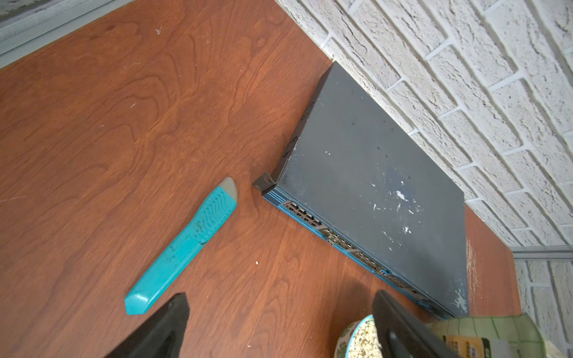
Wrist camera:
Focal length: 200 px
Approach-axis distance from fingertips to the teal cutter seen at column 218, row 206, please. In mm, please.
Approx. 141 millimeters
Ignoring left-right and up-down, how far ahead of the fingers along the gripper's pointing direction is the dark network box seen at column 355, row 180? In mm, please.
Approx. 227 millimeters
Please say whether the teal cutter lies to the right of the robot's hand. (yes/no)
No
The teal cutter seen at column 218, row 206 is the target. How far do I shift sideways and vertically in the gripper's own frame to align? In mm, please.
77 millimeters to the left and 43 millimeters down
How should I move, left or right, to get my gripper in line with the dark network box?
Right
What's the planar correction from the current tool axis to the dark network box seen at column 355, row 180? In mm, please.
117 millimeters to the right and 52 millimeters down
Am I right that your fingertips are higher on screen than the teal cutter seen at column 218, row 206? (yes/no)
No
